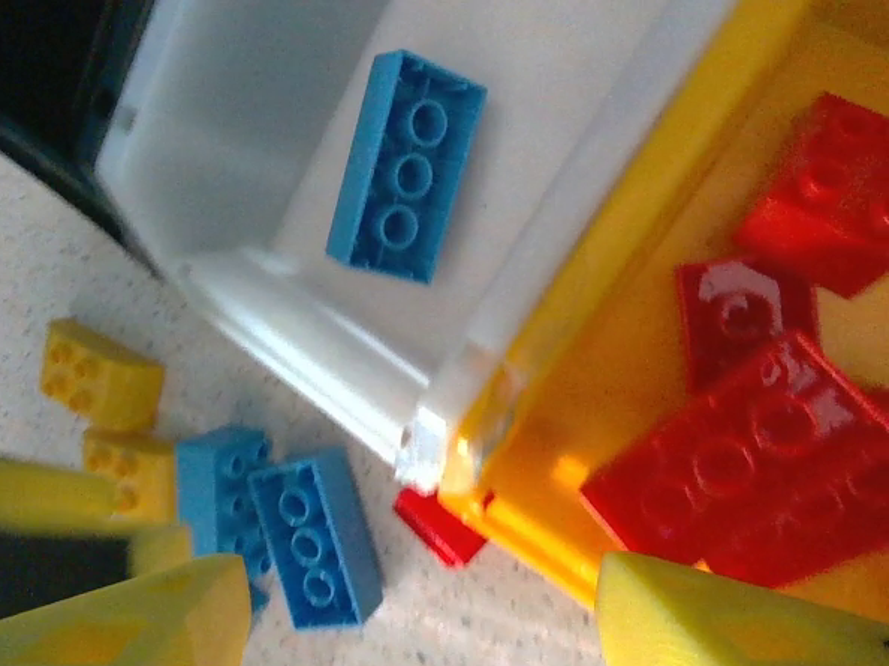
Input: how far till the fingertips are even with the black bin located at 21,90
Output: 19 centimetres
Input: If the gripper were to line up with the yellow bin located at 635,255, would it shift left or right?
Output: right
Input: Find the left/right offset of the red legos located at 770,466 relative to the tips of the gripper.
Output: 8 centimetres to the right
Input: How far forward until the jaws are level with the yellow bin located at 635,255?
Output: 5 centimetres
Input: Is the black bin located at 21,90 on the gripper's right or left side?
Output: left
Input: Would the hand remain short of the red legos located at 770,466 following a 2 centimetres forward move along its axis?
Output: yes
